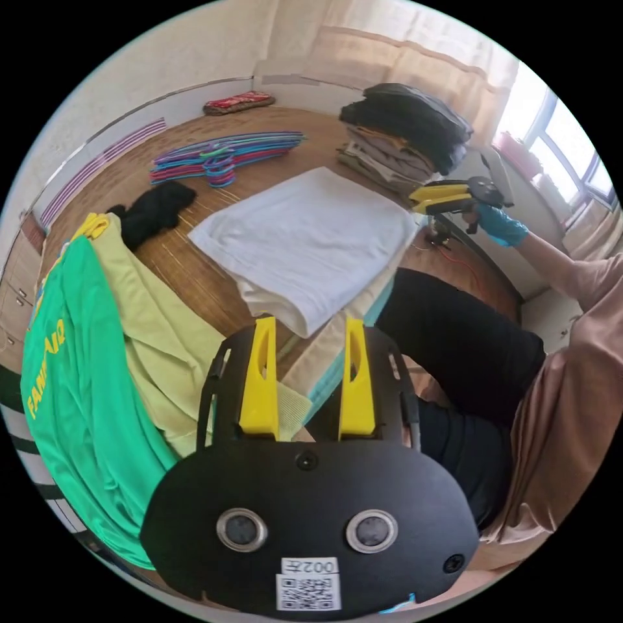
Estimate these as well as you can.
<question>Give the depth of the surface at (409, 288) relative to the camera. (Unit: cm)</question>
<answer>33.0</answer>
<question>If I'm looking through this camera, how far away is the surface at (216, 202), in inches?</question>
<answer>13.5</answer>
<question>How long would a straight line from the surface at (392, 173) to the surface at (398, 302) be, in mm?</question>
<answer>410</answer>
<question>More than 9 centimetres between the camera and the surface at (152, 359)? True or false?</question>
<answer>True</answer>
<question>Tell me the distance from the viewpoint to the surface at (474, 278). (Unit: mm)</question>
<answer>1230</answer>
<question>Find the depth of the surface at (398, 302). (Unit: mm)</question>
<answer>343</answer>
